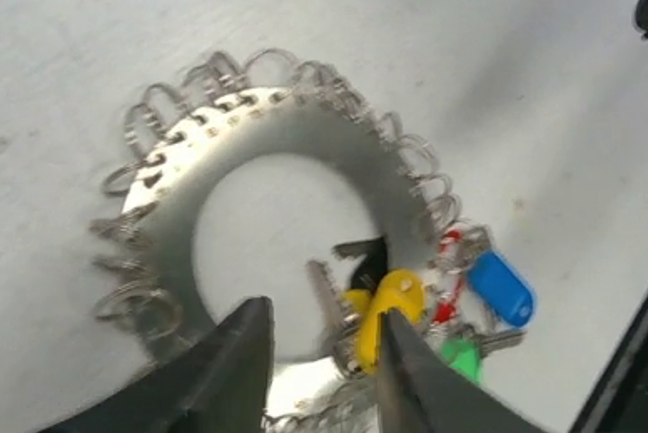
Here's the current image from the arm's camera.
how far is the green key @ (x=460, y=351) in front of gripper along the direction its pointing
7.5 centimetres

Which side would I find the green key @ (x=460, y=351) on relative to my fingers, left or right?
Right

